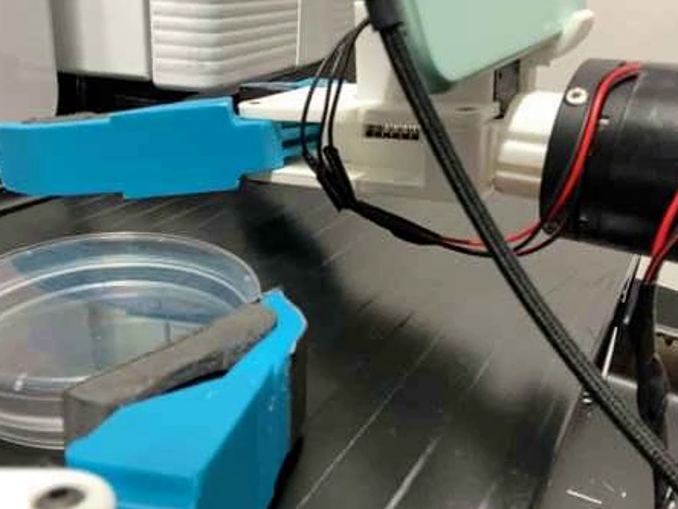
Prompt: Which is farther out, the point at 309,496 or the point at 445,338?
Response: Between the point at 309,496 and the point at 445,338, the one lying at greater depth is the point at 445,338.

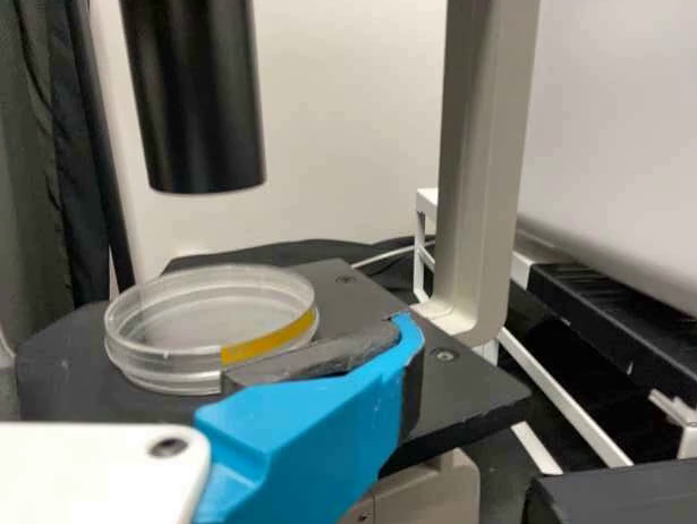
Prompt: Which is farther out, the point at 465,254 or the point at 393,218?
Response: Between the point at 465,254 and the point at 393,218, the one lying at greater depth is the point at 393,218.

